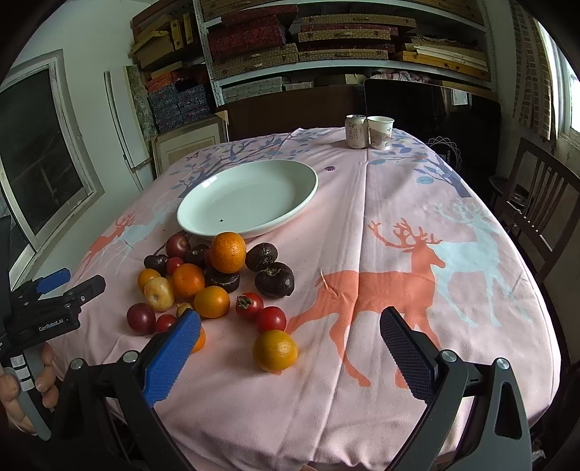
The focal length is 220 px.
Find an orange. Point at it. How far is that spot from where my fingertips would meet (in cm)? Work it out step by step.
Where the fingertips would meet: at (293, 308), depth ≈ 12.9 cm
Orange: at (228, 246), depth ≈ 23.1 cm
Forward = object depth - fingertip depth = 23.1 - 12.9 = 10.2 cm
Right of the fingertips ≈ -6.8 cm
Down from the fingertips ≈ -3.8 cm
Distance = √(forward² + right² + down²) = √(10.2² + (-6.8)² + (-3.8)²) = 12.8 cm
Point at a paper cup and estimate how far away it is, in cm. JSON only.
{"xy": [379, 125], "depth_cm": 48.0}
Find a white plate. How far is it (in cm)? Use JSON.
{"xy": [250, 198], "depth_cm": 40.9}
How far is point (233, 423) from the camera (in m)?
0.134
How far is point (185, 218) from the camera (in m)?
0.361
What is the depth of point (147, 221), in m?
0.436
